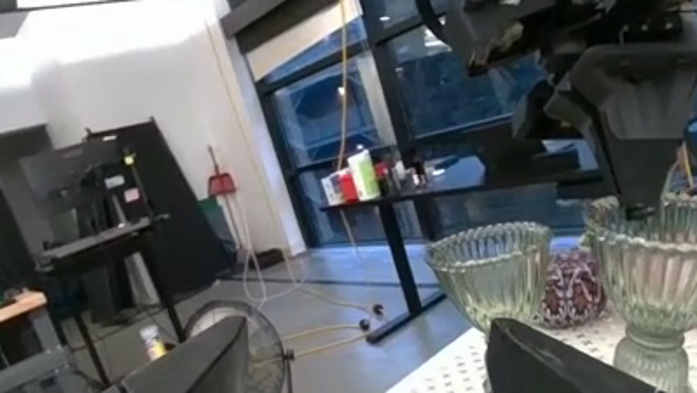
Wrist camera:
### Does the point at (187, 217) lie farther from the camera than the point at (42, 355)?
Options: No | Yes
Yes

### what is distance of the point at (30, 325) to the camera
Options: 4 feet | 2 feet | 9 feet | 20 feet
9 feet

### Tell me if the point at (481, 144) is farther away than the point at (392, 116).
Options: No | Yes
No

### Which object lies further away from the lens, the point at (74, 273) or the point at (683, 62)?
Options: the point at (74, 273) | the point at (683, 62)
the point at (74, 273)

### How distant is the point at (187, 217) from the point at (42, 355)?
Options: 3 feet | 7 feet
7 feet

